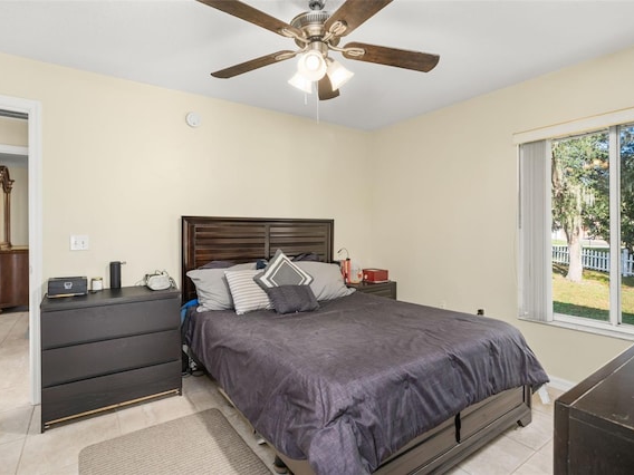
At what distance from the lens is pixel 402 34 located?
2.21 meters

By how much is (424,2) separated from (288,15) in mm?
781

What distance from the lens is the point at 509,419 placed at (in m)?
2.10

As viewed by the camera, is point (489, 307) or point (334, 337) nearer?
point (334, 337)

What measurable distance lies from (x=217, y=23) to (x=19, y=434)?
287cm

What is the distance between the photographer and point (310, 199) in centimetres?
403

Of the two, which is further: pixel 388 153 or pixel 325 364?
pixel 388 153

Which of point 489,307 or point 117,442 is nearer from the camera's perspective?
point 117,442

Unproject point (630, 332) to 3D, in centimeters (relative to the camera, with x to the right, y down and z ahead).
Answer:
(230, 70, 245)

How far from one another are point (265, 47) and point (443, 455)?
2.75 meters

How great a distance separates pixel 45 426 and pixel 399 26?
340 centimetres

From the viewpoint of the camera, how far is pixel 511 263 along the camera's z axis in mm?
3046

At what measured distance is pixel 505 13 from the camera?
6.56 ft

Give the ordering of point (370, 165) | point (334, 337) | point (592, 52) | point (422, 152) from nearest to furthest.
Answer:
point (334, 337) → point (592, 52) → point (422, 152) → point (370, 165)

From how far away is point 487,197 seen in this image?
3.23 m

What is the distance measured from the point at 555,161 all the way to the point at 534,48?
102 cm

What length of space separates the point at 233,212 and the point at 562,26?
2.97m

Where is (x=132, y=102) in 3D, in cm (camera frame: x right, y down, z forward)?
(-158, -116, 300)

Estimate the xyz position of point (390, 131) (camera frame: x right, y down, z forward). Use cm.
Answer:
(91, -133, 426)

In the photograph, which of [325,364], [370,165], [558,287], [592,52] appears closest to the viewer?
[325,364]

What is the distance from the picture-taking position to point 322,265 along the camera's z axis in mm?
3383

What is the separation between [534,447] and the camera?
2.00 meters

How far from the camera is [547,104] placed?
2795 millimetres
